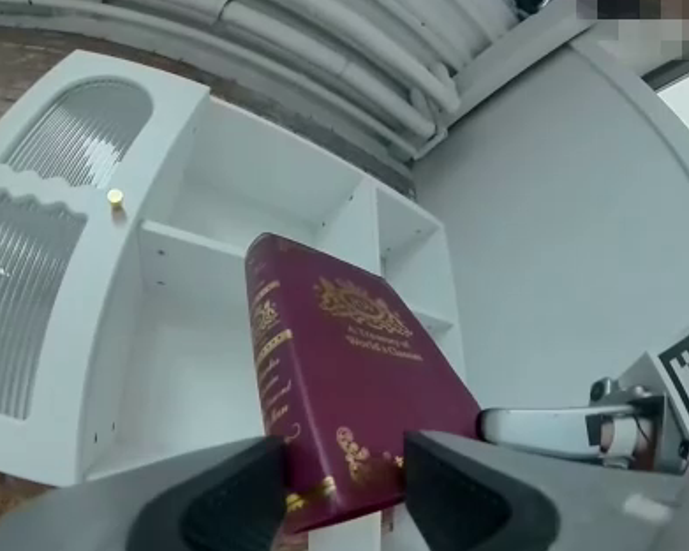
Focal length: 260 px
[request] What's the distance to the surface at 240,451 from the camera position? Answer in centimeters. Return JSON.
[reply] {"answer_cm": 8.7}
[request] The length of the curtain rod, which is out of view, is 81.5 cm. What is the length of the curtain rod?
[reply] The curtain rod is 81.5 cm long.
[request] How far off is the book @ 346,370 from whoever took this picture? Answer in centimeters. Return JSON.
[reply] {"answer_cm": 13.4}
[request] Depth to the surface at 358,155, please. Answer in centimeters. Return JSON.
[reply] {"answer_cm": 122.3}
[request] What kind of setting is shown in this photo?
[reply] It is an indoor room with a white shelving cabinet.
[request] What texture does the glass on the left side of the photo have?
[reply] Ribbed, with parallel lines
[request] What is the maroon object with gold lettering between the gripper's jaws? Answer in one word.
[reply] Book
